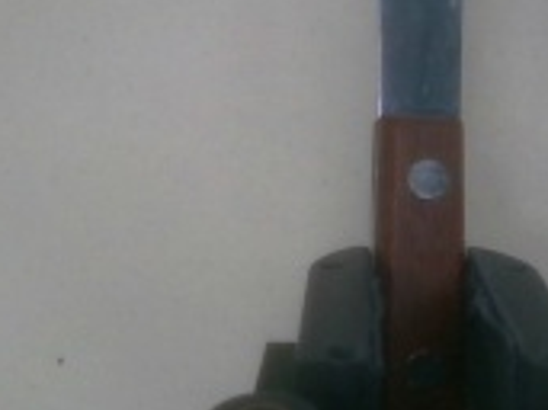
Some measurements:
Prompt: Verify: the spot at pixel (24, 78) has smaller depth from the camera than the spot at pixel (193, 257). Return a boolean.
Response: false

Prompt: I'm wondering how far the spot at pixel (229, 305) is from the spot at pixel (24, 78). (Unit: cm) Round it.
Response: 7 centimetres

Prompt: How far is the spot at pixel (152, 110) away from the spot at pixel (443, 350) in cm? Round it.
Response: 9 centimetres

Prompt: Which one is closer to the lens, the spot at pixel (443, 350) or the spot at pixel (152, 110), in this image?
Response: the spot at pixel (443, 350)

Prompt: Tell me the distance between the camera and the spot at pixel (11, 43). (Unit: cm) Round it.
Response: 17 centimetres

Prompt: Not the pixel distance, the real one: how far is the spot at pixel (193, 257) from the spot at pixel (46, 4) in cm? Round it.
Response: 7 centimetres

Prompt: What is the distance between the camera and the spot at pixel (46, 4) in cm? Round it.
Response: 17 centimetres

